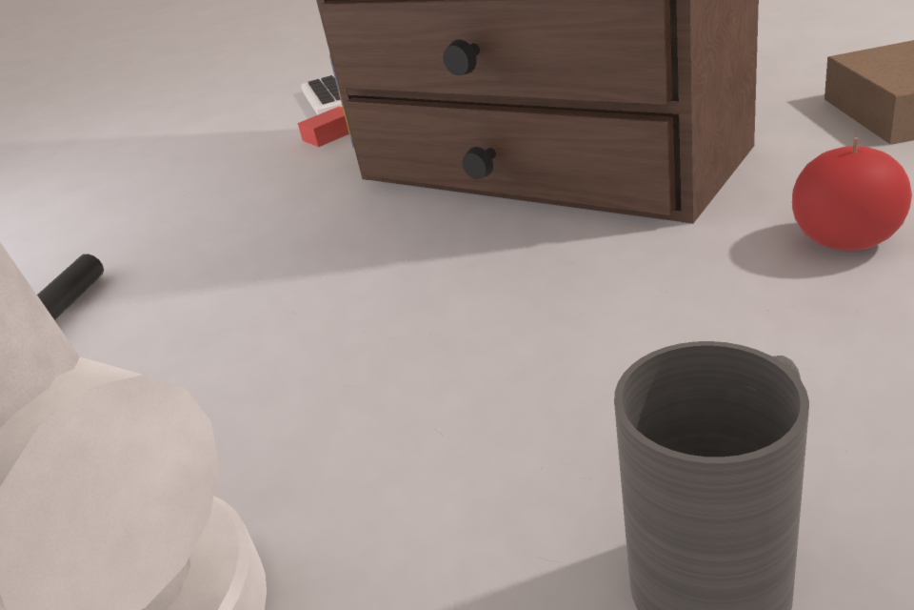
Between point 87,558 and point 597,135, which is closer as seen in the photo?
point 87,558

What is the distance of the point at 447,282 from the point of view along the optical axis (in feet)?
2.048

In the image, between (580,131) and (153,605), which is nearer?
(153,605)

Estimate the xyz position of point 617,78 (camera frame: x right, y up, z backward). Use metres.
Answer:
(0.119, 0.167, -0.591)

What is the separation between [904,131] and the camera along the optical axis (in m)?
0.682

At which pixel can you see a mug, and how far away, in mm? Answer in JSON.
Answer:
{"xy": [711, 503], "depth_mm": 286}

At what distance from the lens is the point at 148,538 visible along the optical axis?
1.061 feet

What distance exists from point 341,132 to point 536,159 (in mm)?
346

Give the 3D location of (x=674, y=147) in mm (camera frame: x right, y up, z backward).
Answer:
(167, 121, -615)

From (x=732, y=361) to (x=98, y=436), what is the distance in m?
0.249

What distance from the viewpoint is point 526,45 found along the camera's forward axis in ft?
2.031

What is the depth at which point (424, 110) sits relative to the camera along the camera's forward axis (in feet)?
2.340

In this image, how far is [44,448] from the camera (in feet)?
0.913

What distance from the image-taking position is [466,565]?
0.395 m

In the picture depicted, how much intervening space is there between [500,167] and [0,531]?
1.675 ft

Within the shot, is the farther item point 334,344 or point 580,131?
point 580,131

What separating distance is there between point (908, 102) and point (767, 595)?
519mm

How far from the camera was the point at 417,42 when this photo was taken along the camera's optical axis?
2.221ft
